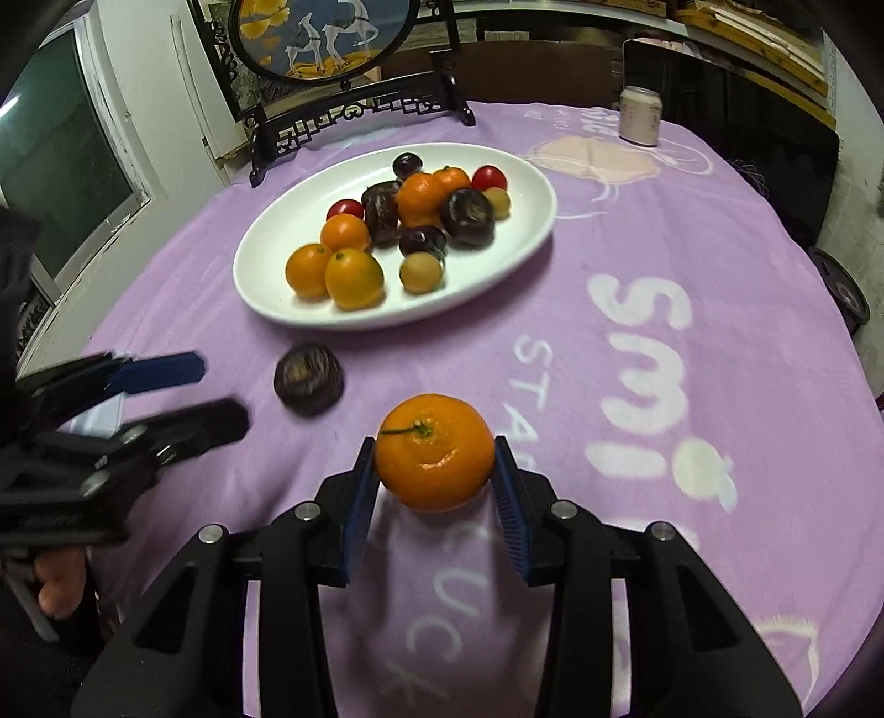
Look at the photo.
Seen from the camera, which is farther off, the small pale jar @ (639, 115) or the white plate @ (259, 259)?
[A] the white plate
[B] the small pale jar
B
How broad is the orange mandarin @ (436, 452)?
[A] 3.8 centimetres
[B] 2.3 centimetres
A
Where along the depth axis is the dark wrinkled fruit @ (309, 377), counting from the camera?
[A] 6.9 centimetres
[B] 10.7 centimetres
[C] 16.7 centimetres
[D] 4.4 centimetres
C
How far away from the viewer does the orange mandarin @ (436, 452) sit?
[A] 16.5 centimetres
[B] 5.7 centimetres
[C] 3.3 centimetres
[D] 9.7 centimetres
D
